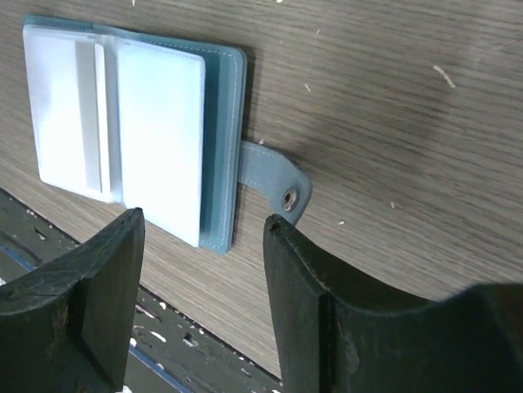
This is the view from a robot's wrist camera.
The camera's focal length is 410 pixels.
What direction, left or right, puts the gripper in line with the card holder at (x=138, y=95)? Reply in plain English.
My answer: left.
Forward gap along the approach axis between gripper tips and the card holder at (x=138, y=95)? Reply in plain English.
I'd say 7.5 cm.
